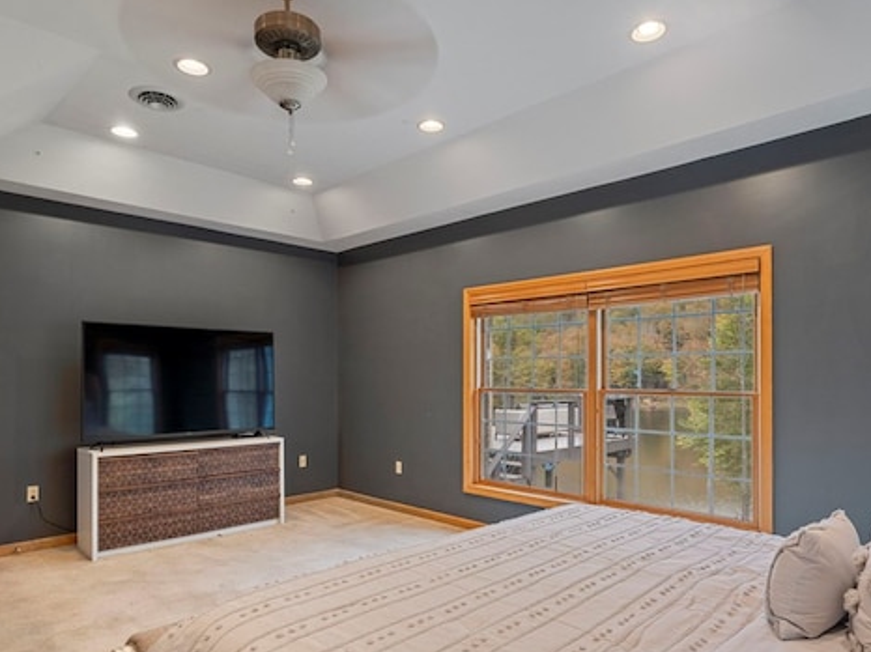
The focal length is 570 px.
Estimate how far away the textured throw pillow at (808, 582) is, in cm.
131.7
